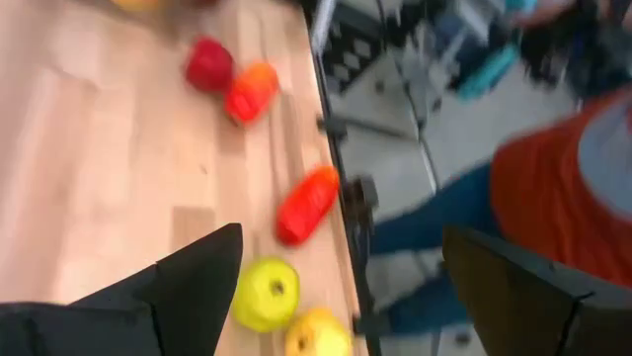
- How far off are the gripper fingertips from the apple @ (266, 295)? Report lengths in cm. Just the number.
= 22.0
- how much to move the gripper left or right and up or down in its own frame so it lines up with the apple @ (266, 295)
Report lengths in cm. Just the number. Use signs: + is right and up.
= (-6.0, -14.9)
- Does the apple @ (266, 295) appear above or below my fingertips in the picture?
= below
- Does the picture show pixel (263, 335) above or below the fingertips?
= below
